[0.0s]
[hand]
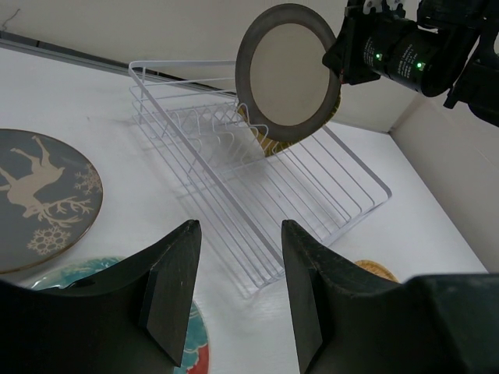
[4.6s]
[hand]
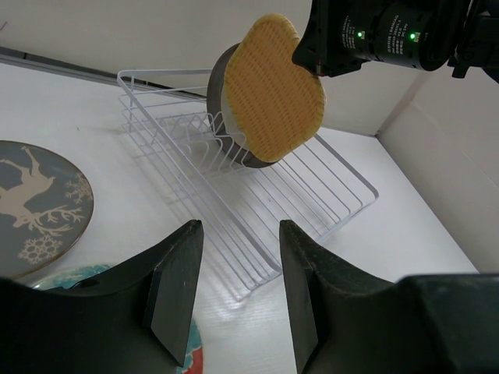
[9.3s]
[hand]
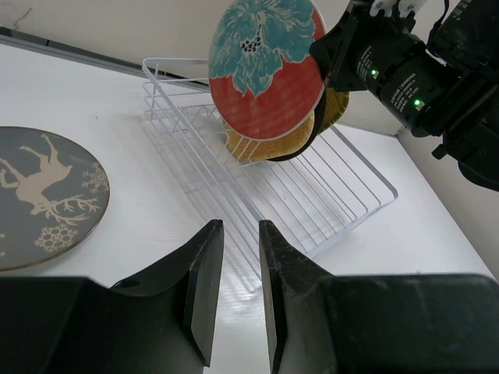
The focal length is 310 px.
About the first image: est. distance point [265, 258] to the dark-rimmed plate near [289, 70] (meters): 0.310
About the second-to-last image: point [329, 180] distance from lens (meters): 0.737
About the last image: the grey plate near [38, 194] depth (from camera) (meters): 0.377
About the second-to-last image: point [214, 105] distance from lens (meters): 0.594
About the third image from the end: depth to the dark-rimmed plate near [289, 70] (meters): 0.504
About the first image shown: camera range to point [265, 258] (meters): 0.486
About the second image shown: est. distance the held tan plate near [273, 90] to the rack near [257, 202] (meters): 0.209
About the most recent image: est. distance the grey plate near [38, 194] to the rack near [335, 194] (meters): 0.525
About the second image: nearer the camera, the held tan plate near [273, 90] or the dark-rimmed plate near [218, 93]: held tan plate
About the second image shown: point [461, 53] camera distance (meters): 0.243
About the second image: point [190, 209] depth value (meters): 0.504
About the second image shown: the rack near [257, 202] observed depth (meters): 0.582
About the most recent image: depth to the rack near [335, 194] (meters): 0.655
